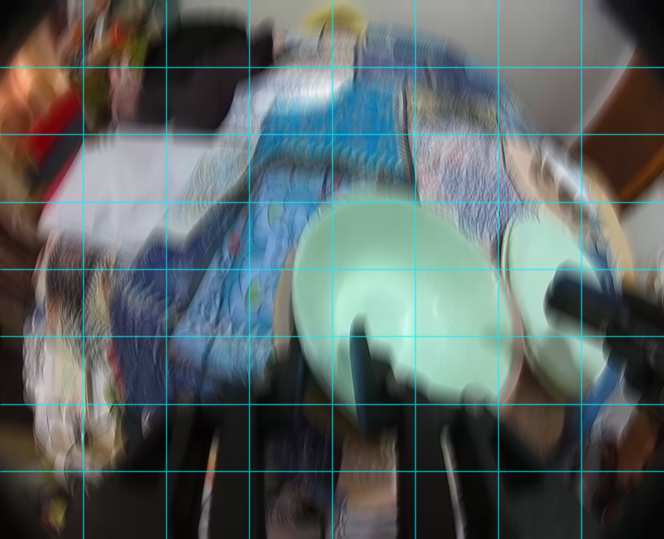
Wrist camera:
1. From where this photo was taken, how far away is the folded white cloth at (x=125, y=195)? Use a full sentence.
The range from the camera to the folded white cloth at (x=125, y=195) is 36.2 cm.
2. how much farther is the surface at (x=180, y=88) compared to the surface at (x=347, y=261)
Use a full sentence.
In this image, the surface at (x=180, y=88) is behind the surface at (x=347, y=261) by roughly 21.2 cm.
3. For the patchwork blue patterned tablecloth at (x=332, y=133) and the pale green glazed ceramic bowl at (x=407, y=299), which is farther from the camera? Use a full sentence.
Between the patchwork blue patterned tablecloth at (x=332, y=133) and the pale green glazed ceramic bowl at (x=407, y=299), the greater distance from the camera belongs to the patchwork blue patterned tablecloth.
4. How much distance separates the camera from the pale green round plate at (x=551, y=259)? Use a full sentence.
The pale green round plate at (x=551, y=259) appears at a camera distance of 19.8 cm.
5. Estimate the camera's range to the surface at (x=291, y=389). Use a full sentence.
Looking through the camera, the surface at (x=291, y=389) is about 7.5 cm away.
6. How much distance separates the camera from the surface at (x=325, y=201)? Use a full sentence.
Seen from the camera, the surface at (x=325, y=201) lies at a depth of 22.4 cm.
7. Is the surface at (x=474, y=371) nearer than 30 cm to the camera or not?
yes
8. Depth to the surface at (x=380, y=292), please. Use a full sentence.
In this image, the depth of the surface at (x=380, y=292) is roughly 15.1 cm.
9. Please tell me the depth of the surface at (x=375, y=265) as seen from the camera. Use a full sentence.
The surface at (x=375, y=265) appears at a camera distance of 15.2 cm.
